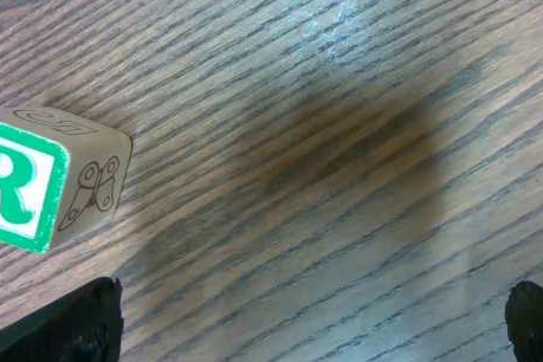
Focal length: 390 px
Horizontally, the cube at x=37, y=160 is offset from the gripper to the left.
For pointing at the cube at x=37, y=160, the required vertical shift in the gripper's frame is up.
